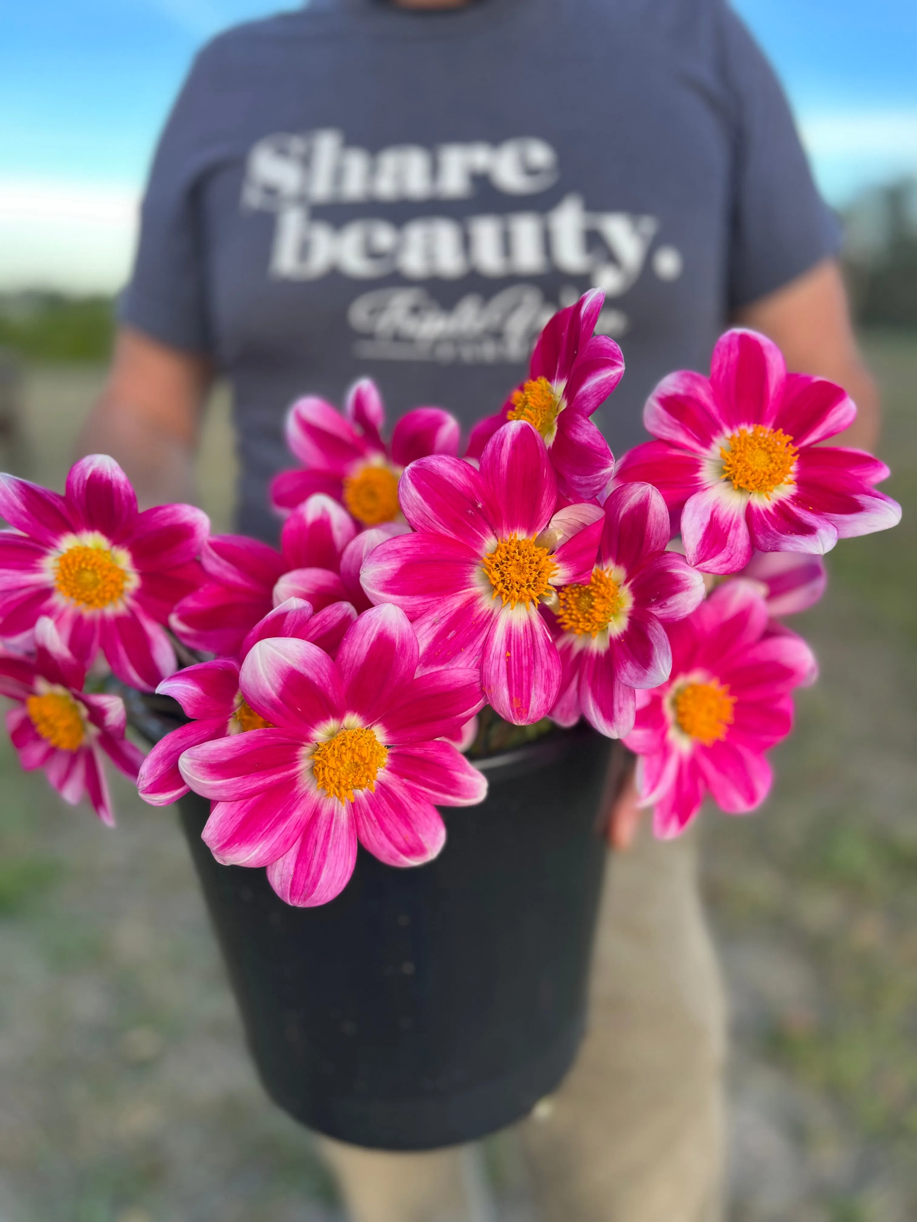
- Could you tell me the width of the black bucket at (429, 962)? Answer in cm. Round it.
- 26 centimeters
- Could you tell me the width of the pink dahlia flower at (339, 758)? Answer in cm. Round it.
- 12 centimeters
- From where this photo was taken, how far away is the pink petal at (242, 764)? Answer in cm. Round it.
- 67 centimeters
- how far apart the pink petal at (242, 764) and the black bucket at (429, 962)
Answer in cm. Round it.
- 18 centimeters
